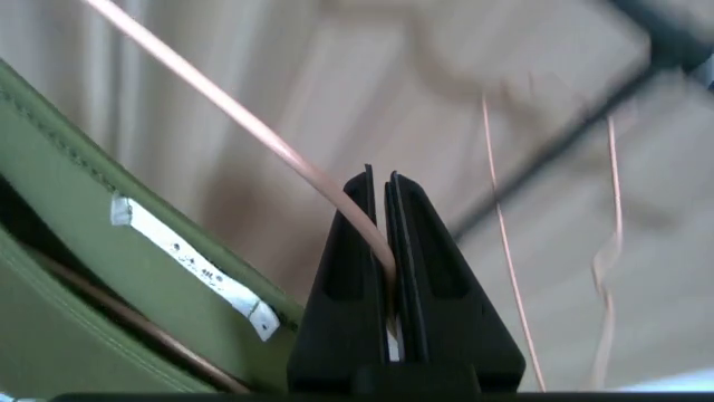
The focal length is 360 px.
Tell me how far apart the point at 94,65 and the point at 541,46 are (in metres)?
0.717

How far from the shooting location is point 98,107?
2.313 ft

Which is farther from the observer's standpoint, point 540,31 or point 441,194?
point 441,194

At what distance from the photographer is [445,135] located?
58.7 cm

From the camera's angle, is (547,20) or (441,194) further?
(441,194)

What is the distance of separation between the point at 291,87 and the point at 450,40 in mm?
253

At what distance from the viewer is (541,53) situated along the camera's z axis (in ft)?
1.558

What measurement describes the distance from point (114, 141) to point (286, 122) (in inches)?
16.64

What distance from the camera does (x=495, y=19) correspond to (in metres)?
0.465

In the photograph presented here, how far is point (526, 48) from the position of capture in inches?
18.76

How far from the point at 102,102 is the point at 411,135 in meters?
0.598

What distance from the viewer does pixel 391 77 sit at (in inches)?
21.77

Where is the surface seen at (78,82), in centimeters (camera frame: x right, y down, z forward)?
(-48.8, -21.1, 62.9)

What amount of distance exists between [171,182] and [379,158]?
0.494 meters

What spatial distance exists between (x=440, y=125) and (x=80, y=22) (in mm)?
587

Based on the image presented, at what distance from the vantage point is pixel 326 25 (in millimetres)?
508

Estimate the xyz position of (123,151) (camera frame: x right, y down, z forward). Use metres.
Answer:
(-0.511, -0.111, 0.787)

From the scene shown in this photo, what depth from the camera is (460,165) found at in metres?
0.610

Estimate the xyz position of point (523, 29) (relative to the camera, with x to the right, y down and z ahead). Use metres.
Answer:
(0.217, -0.223, 0.464)

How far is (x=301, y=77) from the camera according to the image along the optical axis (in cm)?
57.1

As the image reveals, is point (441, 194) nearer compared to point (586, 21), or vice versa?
point (586, 21)
